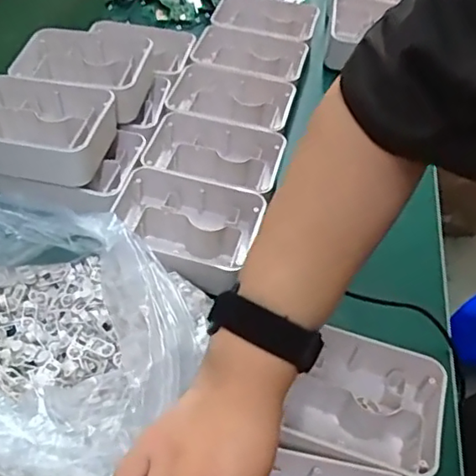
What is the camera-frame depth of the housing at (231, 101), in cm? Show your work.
Edge pixels: (174, 84), (290, 108)
Physical size across the line of sight ≈ 12.8 cm
Apparent size = √((290 − 174)² + (108 − 84)²) = 118 px
Focal length ≈ 570 px
Distance from the camera = focal length × physical size ÷ apparent size = 570 × 12.8 ÷ 118 = 61.8 cm
